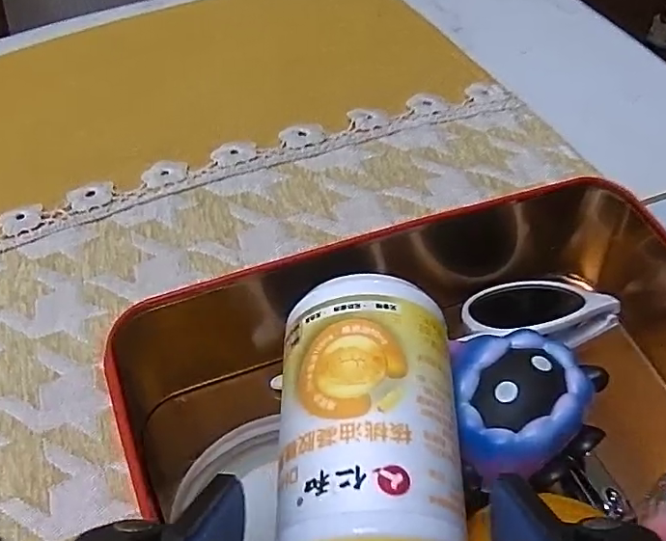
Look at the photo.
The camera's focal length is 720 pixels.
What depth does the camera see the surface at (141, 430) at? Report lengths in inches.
8.3 inches
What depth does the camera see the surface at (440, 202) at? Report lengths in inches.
12.8 inches
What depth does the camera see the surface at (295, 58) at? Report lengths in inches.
15.8 inches
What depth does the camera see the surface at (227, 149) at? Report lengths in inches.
13.6 inches
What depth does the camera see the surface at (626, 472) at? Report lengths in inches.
9.1 inches
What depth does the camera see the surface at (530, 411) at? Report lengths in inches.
7.5 inches
